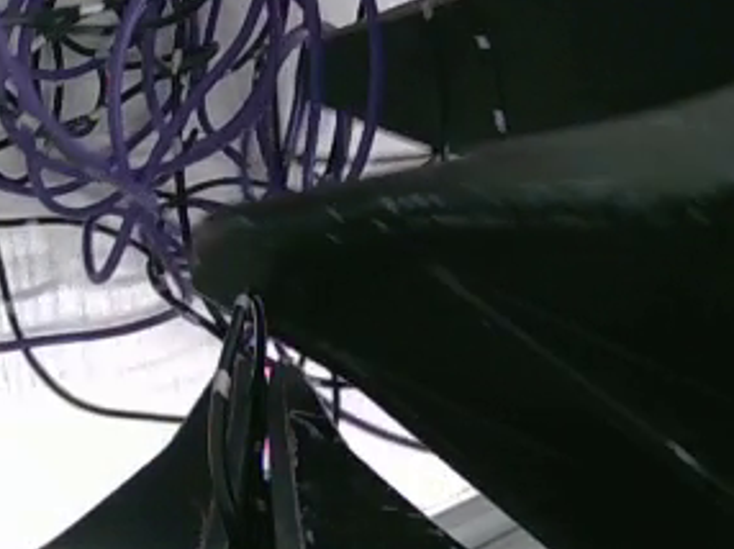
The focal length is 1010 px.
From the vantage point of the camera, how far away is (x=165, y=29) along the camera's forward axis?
0.18 m

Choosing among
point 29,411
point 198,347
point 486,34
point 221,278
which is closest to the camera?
point 221,278

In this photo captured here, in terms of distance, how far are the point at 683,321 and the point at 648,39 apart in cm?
6.3

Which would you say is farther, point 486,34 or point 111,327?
point 111,327

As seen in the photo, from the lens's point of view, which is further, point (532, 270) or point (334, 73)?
point (334, 73)

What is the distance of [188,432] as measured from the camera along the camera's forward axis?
0.363 ft

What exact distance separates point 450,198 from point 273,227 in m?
0.02

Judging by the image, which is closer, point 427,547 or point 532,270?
point 427,547

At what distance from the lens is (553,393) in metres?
0.12

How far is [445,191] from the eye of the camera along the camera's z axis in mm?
115

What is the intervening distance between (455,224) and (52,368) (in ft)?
0.36

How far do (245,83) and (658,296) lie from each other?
109 millimetres

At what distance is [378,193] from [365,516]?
0.04 m

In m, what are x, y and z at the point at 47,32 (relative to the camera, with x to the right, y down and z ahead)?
(-0.055, -0.041, 0.164)

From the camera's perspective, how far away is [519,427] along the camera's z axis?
128 millimetres

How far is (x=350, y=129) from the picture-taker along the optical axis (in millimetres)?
201

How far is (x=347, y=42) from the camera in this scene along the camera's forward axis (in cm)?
17.7

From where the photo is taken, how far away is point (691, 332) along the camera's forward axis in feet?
0.36

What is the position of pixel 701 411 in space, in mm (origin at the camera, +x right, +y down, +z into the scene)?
(37, 16, 116)

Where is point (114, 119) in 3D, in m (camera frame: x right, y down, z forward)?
(-0.045, -0.027, 0.168)

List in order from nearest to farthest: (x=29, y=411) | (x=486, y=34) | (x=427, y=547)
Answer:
(x=427, y=547)
(x=486, y=34)
(x=29, y=411)

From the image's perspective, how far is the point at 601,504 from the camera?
0.13 metres

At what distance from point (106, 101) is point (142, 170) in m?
0.01
